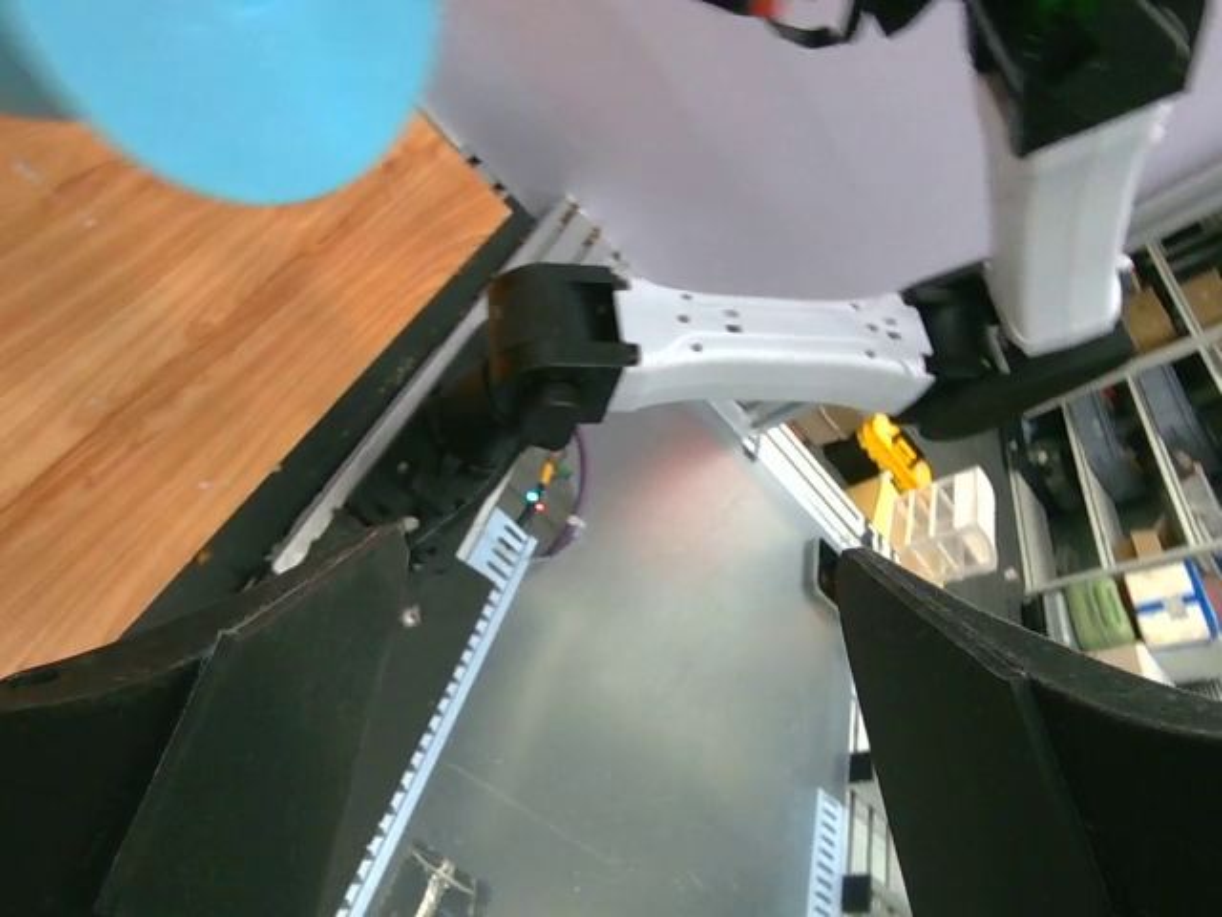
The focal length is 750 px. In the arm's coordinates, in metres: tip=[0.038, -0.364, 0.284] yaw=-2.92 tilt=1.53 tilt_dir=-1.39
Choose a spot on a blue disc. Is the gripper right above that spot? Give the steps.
Blue disc: at (249, 100)
Spot straight below the gripper: (177, 779)
Error right in the image ≈ -0.093 m, after correcting for the viewing angle (in raw pixels, the point is right of the landing spot)
Error up in the image ≈ 0.053 m
Image right, in the arm's axes = (cos(yaw), sin(yaw)) = (cos(-2.92), sin(-2.92)) = (-0.976, -0.220)
Image up, in the arm's axes = (-sin(yaw), cos(yaw)) = (0.220, -0.976)
Move = error right × image right + error up × image up = -0.093 × (-0.976, -0.220) + 0.053 × (0.220, -0.976) = (0.102, -0.031) m
Goal = tip + move = (0.038, -0.364) + (0.102, -0.031) = (0.140, -0.395) m
Distance to move = √(0.102² + (-0.031)²) = 0.107 m
Lined up (within 0.02 m)? 0.107 ≥ 0.02, so no
